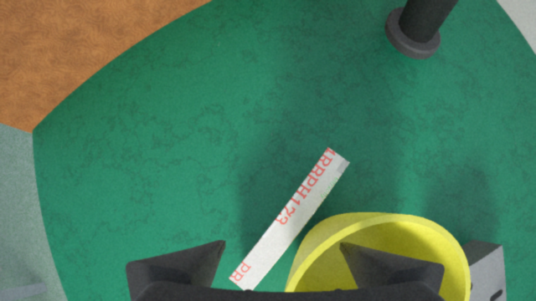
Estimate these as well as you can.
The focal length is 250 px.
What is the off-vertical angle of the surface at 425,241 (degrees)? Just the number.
2
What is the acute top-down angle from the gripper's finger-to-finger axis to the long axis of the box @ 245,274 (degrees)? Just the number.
55
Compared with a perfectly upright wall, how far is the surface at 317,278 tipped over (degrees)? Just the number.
90
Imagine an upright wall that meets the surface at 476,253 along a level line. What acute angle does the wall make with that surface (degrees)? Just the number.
0
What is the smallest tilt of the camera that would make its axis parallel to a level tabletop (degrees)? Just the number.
77
